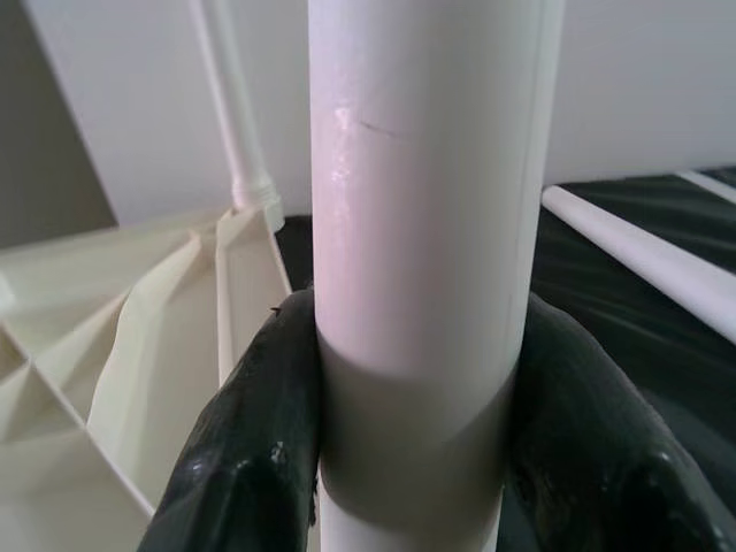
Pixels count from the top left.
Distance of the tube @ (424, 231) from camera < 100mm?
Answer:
Yes.
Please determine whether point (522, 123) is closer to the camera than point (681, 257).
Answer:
Yes.
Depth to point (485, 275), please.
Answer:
62mm.
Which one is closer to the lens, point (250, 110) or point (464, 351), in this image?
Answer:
Point (464, 351).
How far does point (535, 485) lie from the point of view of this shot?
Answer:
63mm.
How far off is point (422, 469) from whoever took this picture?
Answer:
70mm.
